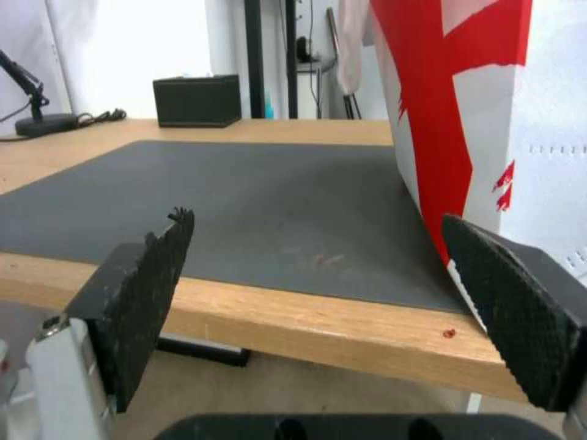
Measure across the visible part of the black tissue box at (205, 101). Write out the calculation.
Actual size: about 22.7 cm
Edge pixels: (156, 104), (240, 100)
Size in the image = sqrt((240 - 156)^2 + (104 - 100)^2) = 84 px
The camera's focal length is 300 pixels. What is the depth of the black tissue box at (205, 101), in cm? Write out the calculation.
Distance from the camera = focal length * actual size / size in the image = 300 * 22.7 / 84 = 81.1 cm
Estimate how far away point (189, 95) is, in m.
0.793
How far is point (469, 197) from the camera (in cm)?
21.1
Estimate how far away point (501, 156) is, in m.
0.187
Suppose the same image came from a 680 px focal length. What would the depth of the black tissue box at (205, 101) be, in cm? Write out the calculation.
Distance from the camera = focal length * actual size / size in the image = 680 * 22.7 / 84 = 183.8 cm
